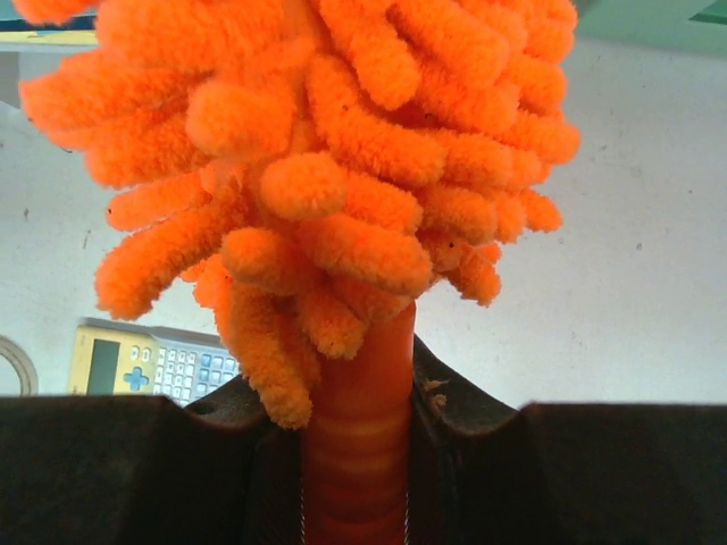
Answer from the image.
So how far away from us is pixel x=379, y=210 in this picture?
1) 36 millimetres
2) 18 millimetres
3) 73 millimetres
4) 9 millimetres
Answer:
3
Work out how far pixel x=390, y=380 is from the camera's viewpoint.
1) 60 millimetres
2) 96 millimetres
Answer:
2
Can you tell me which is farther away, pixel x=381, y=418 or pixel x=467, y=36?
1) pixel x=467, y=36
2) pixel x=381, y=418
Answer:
2
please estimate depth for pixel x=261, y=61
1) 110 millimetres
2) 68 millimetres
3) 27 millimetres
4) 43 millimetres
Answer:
2
